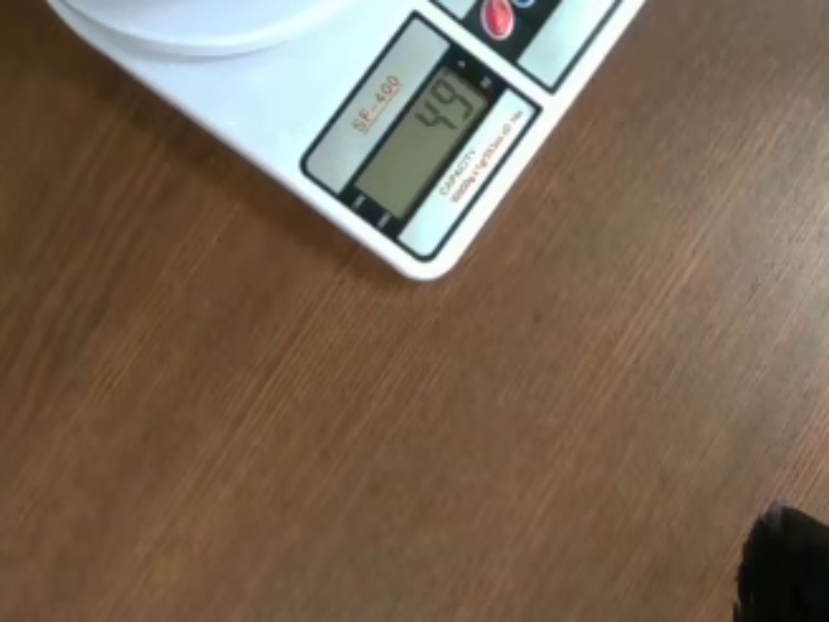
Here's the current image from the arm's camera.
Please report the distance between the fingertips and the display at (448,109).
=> 206 millimetres
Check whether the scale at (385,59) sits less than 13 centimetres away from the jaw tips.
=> no
